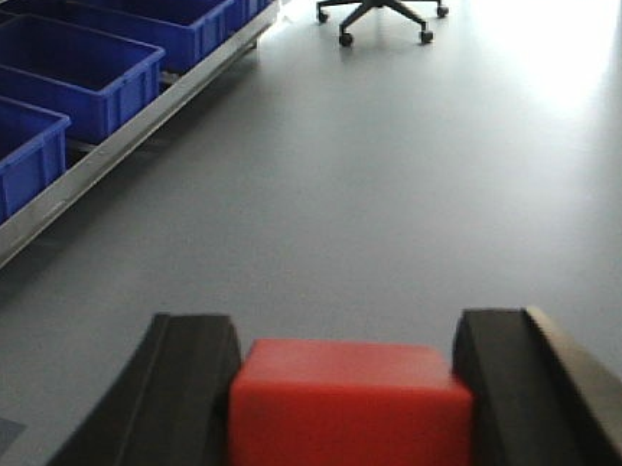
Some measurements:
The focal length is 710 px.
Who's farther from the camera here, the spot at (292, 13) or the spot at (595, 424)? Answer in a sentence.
I think the spot at (292, 13).
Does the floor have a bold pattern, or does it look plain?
The floor looks plain, with no bold pattern.
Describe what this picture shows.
A red block is held between two dark gripper fingers above a grey floor, with blue bins along the left and the wheeled base of a chair at the top.
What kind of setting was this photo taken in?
It looks like an indoor space with a smooth, open floor.
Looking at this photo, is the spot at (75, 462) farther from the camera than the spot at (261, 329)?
No
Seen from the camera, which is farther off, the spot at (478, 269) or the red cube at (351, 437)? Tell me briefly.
Farther: the spot at (478, 269)
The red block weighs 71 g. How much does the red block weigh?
71 g
